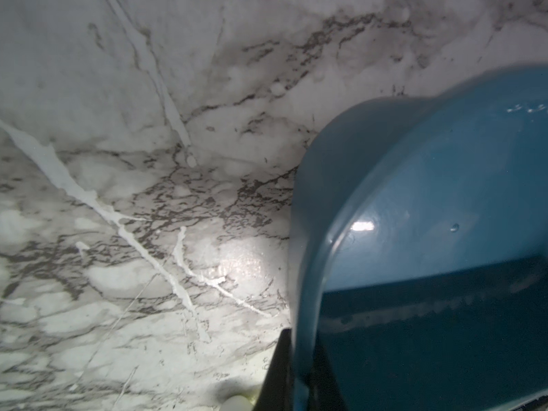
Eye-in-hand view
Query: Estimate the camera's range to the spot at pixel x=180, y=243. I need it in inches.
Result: The camera sees the spot at pixel x=180, y=243 at a depth of 4.6 inches.
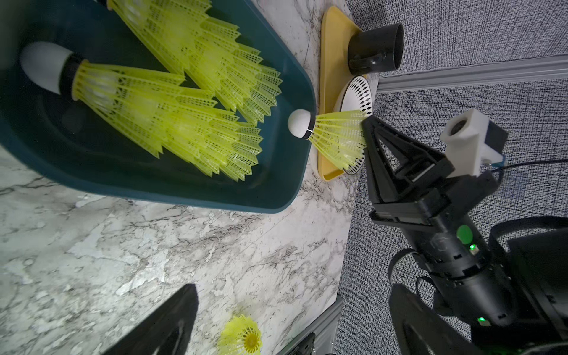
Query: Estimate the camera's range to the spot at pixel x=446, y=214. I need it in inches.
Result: The camera sees the spot at pixel x=446, y=214 at a depth of 5.6 inches.
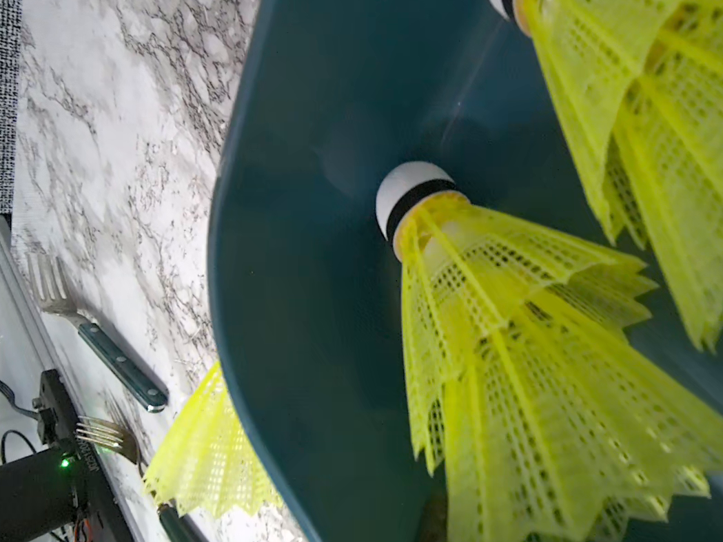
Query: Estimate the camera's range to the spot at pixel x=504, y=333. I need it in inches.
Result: The camera sees the spot at pixel x=504, y=333 at a depth of 3.6 inches.
